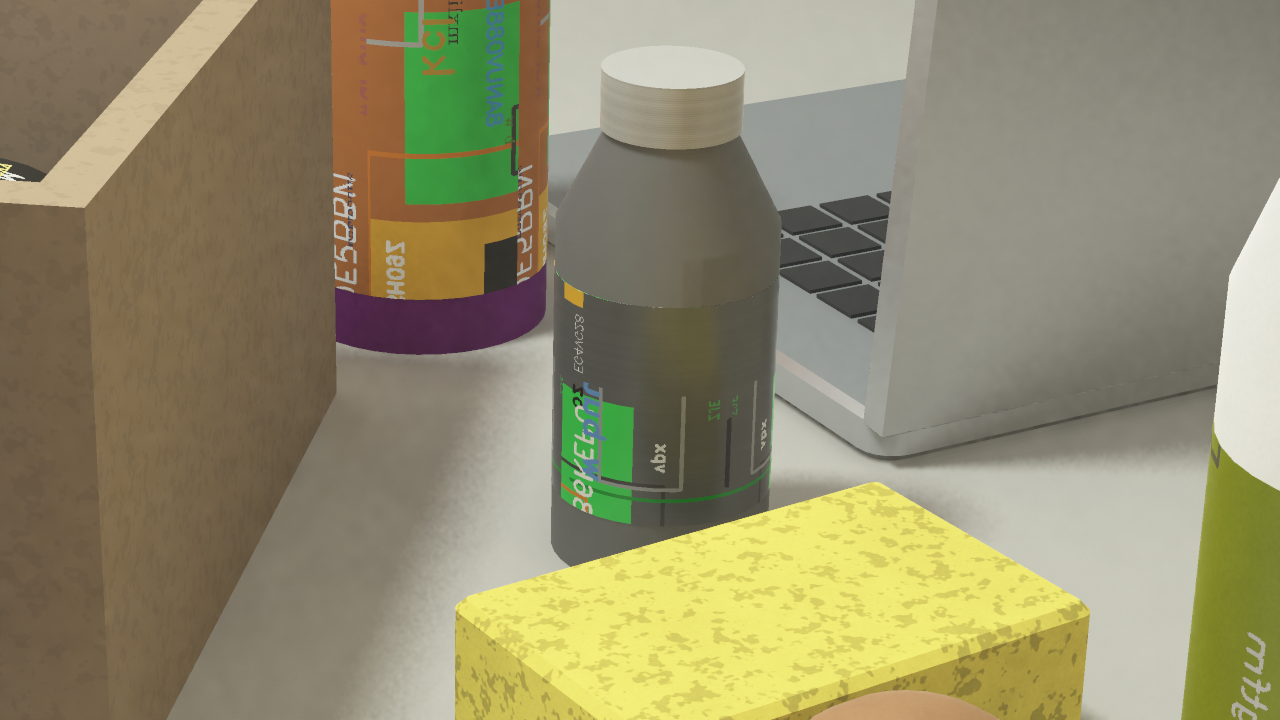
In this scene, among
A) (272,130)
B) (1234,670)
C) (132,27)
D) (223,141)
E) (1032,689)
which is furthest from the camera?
(132,27)

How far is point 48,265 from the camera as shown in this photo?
20.43 inches

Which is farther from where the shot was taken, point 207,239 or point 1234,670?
point 207,239

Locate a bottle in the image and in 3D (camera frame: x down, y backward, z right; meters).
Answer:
(663, 312), at (-0.010, -0.626, 0.005)

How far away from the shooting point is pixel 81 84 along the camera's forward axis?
0.709 m

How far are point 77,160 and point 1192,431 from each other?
0.311 m

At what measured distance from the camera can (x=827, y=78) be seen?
990mm

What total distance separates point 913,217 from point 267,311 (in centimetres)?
14.6

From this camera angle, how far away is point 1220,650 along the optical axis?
0.452 m

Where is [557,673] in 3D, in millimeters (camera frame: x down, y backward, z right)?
(56, -544, -15)

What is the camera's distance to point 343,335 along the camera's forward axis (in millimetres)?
772

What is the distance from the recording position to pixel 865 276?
2.595 feet

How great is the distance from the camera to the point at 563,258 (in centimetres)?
63.7

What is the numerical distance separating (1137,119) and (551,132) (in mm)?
271

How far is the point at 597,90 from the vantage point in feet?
3.189

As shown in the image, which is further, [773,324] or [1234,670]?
[773,324]

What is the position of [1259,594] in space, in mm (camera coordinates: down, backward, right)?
(34, -441, 90)

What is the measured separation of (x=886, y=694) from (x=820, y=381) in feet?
0.772
